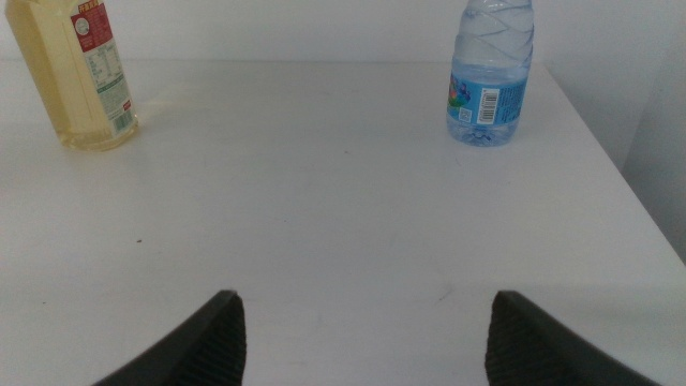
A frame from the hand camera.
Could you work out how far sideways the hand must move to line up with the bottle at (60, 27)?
226 millimeters to the left
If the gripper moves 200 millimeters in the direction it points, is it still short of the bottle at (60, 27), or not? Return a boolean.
True
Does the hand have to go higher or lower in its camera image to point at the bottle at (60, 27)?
Up
